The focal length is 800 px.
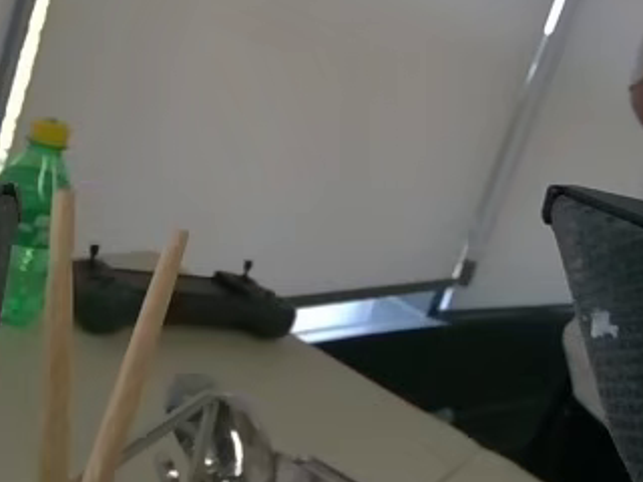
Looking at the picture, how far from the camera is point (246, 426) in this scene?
26.8 cm

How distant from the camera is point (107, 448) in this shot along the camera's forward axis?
158 mm

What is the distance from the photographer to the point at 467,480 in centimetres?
65.4

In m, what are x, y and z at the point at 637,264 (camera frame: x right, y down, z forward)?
(0.033, 0.002, 0.088)

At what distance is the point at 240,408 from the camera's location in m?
0.272

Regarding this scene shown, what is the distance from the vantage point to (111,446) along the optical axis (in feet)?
0.521

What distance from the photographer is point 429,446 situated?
689 mm

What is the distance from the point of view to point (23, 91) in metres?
0.881

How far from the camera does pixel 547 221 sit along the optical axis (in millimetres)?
115

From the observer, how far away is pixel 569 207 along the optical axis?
105mm
